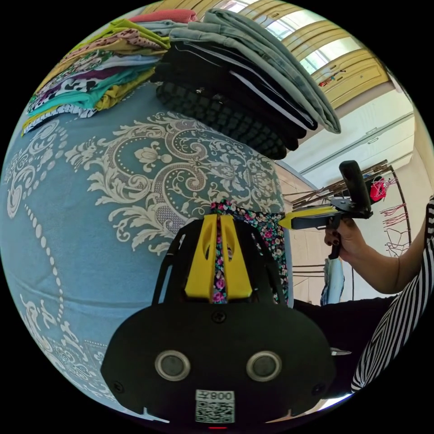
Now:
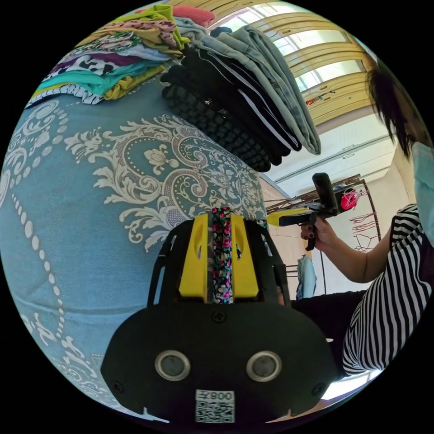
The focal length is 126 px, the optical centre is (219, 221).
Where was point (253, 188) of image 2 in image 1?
[267, 178]
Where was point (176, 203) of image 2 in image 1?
[166, 200]
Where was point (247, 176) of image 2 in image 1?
[259, 165]
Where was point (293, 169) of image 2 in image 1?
[318, 158]
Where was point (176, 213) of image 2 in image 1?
[166, 210]
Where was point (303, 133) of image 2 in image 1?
[315, 108]
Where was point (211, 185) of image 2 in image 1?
[211, 177]
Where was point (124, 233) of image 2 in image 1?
[112, 232]
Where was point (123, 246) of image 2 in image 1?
[112, 244]
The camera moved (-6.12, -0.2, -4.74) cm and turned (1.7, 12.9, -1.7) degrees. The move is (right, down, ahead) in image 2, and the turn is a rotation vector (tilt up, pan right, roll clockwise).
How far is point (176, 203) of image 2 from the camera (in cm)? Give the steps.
Match in image 1: (166, 200)
Lens distortion: small
Without the rotation = (166, 200) rotated by (-1.7, -12.9, 1.7) degrees = (130, 199)
Shift in x = 130 - 176 = -46 px
Pixels from centre = 130 - 219 = -89 px
Depth = (focal length · move right - pixels from centre · move ahead) / shift = (126 · (-6.12) - (-89) · (-4.74)) / (-46) = (-771.12 - 421.86) / (-46) = -1192.98 / (-46) = 25.9 cm
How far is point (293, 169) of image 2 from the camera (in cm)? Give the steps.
Match in image 1: (318, 158)
Lens distortion: too large to triangulate
Estimated depth ≈ 204.3 cm
